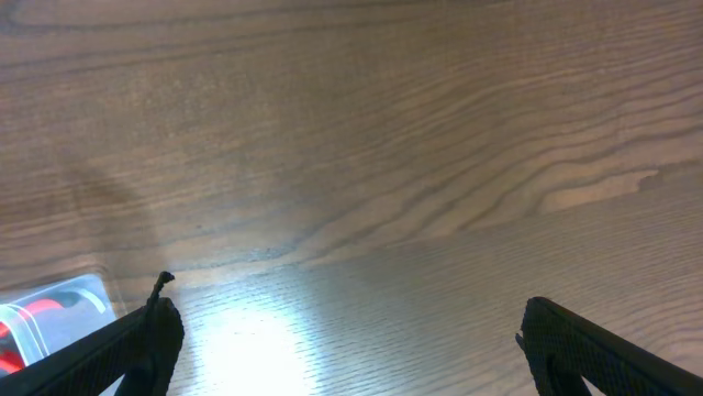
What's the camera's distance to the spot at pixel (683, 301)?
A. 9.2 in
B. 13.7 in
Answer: B.
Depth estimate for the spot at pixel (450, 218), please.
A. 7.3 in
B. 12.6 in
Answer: B.
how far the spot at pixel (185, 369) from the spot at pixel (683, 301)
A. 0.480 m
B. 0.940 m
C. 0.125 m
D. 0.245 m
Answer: A.
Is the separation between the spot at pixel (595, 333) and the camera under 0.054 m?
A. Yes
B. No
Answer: B.
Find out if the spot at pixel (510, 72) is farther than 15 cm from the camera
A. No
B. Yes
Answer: B.
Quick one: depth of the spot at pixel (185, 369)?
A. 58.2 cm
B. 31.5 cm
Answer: B.
